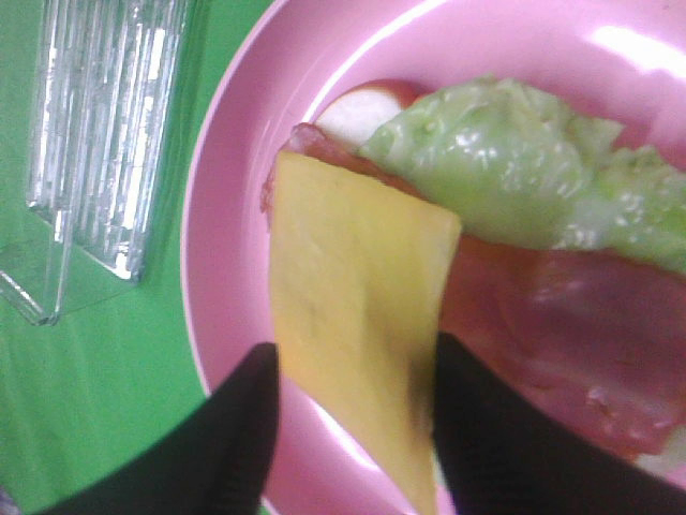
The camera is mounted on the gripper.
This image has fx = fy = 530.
**Question:** How do the cheese at pixel <348, 322> and the spot at pixel <285, 117> compare, which is closer to the camera? Tell me briefly.
**Answer:** Pretty sure it's the cheese at pixel <348, 322>.

**Question:** Compute the depth of the spot at pixel <473, 149> in camera coordinates. (Unit: cm) Round it. Tell me briefly.
**Answer:** Estimated at 14 cm.

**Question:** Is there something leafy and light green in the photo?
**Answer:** Yes, there is a light green piece that looks like lettuce.

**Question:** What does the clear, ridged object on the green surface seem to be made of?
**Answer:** It seems to be made of transparent plastic.

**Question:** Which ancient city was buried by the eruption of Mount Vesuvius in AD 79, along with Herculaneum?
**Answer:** Pompeii

**Question:** Need depth of the spot at pixel <394, 176> from the camera. (Unit: cm) Round it. Tell me briefly.
**Answer:** 15 cm or so.

**Question:** Compare the depth of the spot at pixel <593, 279> and the spot at pixel <117, 337>. Which is farther? Tell me briefly.
**Answer:** The spot at pixel <117, 337>.

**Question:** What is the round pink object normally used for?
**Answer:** It is normally used for holding or serving food.

